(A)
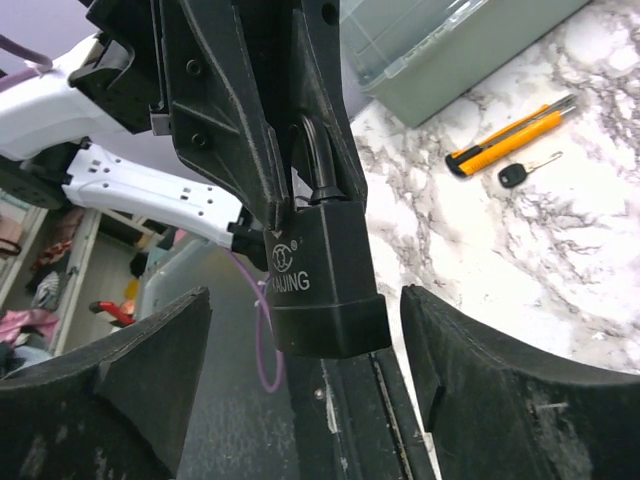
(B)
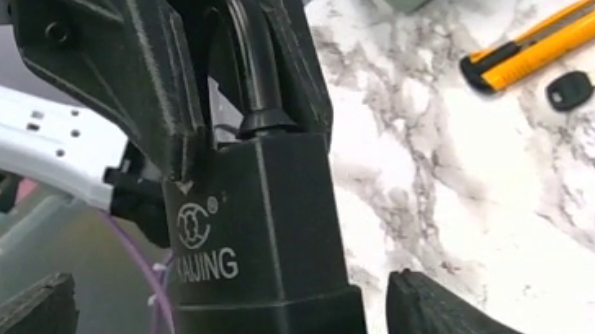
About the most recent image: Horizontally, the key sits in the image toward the right.
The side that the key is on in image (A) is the right.
